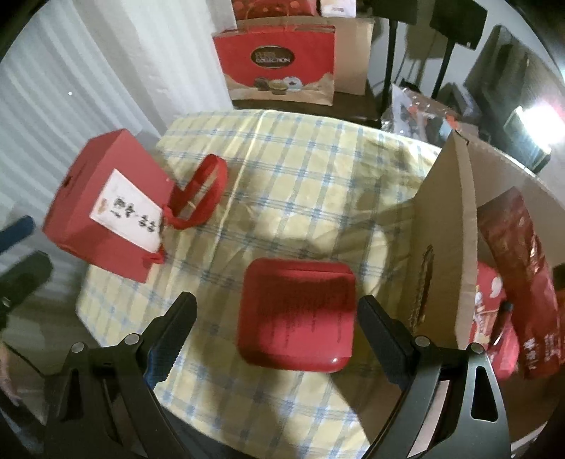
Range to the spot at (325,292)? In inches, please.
5.3 in
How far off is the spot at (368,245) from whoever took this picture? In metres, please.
0.190 m
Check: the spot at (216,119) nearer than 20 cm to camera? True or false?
false
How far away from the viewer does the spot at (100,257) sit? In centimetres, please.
15.2 cm
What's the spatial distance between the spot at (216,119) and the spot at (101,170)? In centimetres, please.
21.4 cm
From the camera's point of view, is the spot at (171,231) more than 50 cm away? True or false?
false
